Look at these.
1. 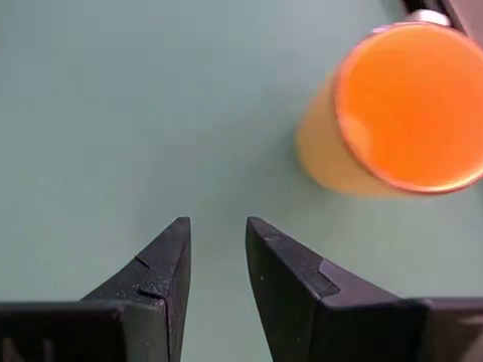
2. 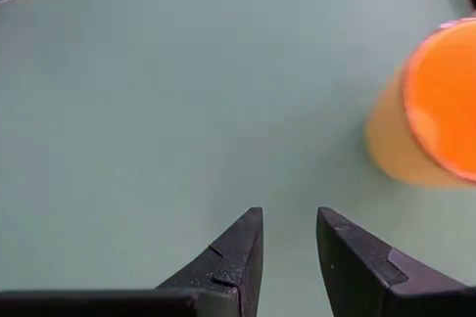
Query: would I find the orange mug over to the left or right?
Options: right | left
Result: right
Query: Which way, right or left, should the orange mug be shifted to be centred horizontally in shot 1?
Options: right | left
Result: left
